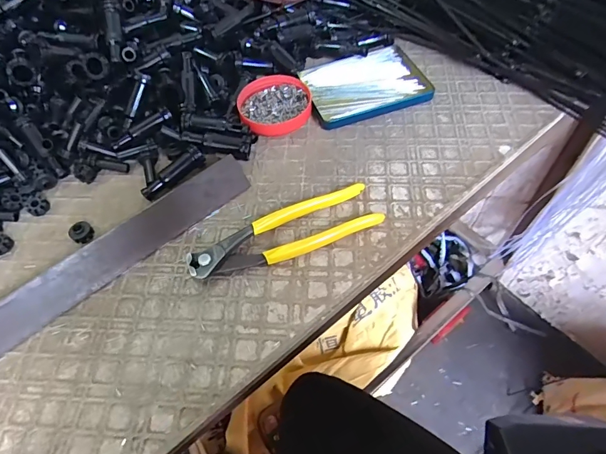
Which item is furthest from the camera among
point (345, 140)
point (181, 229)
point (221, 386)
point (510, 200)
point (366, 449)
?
point (510, 200)

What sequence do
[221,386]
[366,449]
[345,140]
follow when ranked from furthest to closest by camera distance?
1. [366,449]
2. [345,140]
3. [221,386]

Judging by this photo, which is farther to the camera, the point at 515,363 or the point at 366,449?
the point at 515,363

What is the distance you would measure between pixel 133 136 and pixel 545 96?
44.9 centimetres

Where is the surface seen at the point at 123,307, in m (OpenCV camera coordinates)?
(-0.145, 0.065, 0.338)

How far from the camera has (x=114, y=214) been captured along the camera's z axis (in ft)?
1.301

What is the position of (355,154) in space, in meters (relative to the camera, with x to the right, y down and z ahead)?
(0.052, -0.073, 0.422)

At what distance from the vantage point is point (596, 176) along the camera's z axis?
765mm

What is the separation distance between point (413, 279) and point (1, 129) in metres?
0.957

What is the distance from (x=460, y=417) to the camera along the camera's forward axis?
98.9cm

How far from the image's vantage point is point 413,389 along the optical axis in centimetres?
103.6

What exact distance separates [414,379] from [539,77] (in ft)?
2.586

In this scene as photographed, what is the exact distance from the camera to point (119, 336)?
32.4 cm

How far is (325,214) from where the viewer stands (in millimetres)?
381

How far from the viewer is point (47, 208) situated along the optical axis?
0.400m

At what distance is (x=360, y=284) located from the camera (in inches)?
13.32

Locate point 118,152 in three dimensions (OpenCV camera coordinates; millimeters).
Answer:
(-188, -75, 427)

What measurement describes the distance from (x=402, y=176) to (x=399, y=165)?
0.59 inches

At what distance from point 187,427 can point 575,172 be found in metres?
0.833

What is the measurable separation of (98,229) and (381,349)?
0.721 metres

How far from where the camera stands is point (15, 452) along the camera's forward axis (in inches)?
11.14

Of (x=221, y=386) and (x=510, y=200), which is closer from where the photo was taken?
(x=221, y=386)
